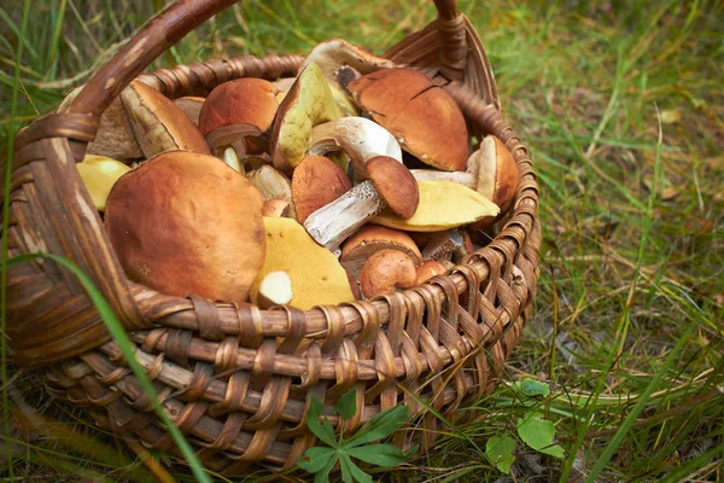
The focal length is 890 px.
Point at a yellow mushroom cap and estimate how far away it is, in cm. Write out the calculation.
Location: (441, 208)
Opposite edges: (371, 221), (494, 203)
Size in the image = √((494 - 371)² + (221 - 203)²) = 124 px
Real size ≈ 8.7 cm
Depth = focal length × real size / size in the image = 890 × 8.7 / 124 = 62.4 cm
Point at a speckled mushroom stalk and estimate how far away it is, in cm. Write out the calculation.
Location: (366, 202)
Opposite edges: (311, 236), (412, 175)
Size in the image = √((412 - 311)² + (236 - 175)²) = 118 px
Real size ≈ 7.9 cm
Depth = focal length × real size / size in the image = 890 × 7.9 / 118 = 59.6 cm
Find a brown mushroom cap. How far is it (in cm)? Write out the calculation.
Location: (188, 227)
Opposite edges: (114, 186), (261, 266)
Size in the image = √((261 - 114)² + (266 - 186)²) = 167 px
Real size ≈ 9.8 cm
Depth = focal length × real size / size in the image = 890 × 9.8 / 167 = 52.2 cm
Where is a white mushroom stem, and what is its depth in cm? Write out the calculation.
Location: (355, 141)
Opposite edges: (311, 134), (401, 149)
Size in the image = √((401 - 311)² + (149 - 134)²) = 91 px
Real size ≈ 6.5 cm
Depth = focal length × real size / size in the image = 890 × 6.5 / 91 = 63.6 cm
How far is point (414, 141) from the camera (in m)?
0.660
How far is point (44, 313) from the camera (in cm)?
49.5
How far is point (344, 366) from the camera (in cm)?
51.3
